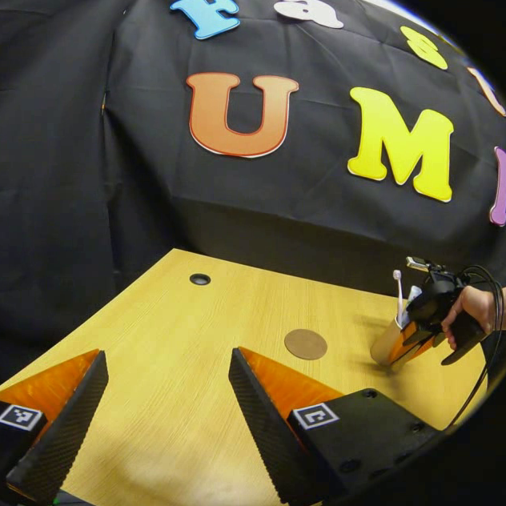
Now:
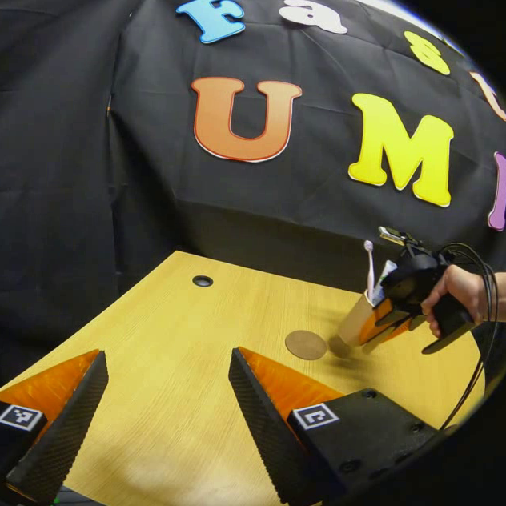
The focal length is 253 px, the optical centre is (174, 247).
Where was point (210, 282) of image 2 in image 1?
[208, 280]
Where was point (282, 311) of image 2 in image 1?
[281, 309]
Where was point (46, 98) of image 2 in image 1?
[40, 96]
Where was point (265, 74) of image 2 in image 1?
[261, 68]
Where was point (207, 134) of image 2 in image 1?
[203, 130]
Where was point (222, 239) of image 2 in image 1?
[219, 236]
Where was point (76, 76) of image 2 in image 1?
[70, 74]
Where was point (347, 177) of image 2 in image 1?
[346, 172]
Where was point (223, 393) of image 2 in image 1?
[222, 393]
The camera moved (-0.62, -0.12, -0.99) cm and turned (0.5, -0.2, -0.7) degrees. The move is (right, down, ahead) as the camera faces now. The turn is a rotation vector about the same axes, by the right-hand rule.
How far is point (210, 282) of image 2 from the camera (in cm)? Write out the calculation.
In image 1: (208, 280)
Lens distortion: small
Without the rotation = (208, 280) rotated by (-0.5, 0.2, 0.7) degrees = (209, 283)
Disparity in x = 209 − 210 = -1 px, too small to triangulate
Estimated depth ≈ 59.5 cm
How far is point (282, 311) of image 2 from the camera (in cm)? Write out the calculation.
In image 1: (281, 309)
Lens distortion: too large to triangulate
Estimated depth ≈ 49.6 cm
